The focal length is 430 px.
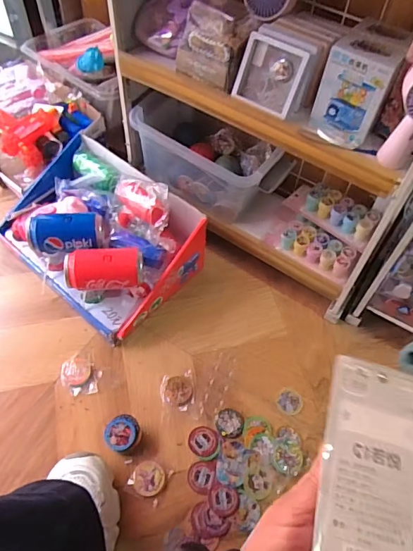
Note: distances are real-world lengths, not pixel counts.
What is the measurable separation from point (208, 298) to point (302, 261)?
0.19m

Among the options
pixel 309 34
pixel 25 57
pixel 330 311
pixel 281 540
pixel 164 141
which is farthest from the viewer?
pixel 25 57

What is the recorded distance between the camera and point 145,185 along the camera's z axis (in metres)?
0.72

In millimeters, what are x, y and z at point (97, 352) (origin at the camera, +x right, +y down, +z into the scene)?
(-186, 132, 731)

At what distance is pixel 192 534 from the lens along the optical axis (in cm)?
59.6

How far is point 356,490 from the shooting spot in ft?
0.98

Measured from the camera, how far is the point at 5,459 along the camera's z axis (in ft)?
2.09

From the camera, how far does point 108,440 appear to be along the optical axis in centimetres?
62.8

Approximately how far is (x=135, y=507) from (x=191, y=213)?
462 millimetres

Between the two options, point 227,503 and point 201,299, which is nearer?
point 227,503

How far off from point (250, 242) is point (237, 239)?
0.082 feet

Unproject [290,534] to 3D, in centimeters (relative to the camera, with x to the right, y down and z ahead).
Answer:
(5.9, 18.3, 30.1)

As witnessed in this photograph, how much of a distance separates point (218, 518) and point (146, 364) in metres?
0.26

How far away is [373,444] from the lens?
0.31 metres

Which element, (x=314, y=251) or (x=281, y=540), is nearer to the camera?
(x=281, y=540)

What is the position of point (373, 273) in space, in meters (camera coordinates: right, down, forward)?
(0.268, -0.004, 0.684)

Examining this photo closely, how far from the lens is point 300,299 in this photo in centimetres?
82.1

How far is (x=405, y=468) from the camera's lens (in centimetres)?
30.9

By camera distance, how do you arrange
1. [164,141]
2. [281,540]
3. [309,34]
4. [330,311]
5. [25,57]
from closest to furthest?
[281,540]
[309,34]
[164,141]
[330,311]
[25,57]

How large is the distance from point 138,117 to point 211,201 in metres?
0.19

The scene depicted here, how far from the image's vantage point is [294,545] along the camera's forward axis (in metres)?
0.30

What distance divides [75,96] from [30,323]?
49.7 centimetres
